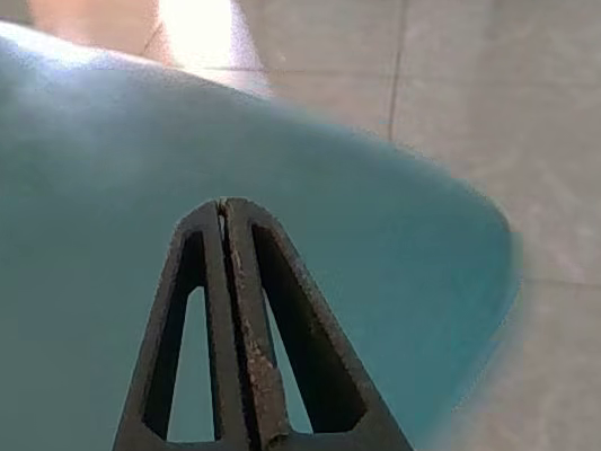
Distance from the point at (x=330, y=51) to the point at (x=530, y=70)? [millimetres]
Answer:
My estimate is 412 millimetres.
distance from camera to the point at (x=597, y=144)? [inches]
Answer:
Close to 54.9 inches.
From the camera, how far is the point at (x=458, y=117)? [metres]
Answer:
It's 1.472 metres away.
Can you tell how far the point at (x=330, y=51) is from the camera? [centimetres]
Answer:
Estimated at 167.7 centimetres.
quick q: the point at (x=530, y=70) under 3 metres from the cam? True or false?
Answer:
true
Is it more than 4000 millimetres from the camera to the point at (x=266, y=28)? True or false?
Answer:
false
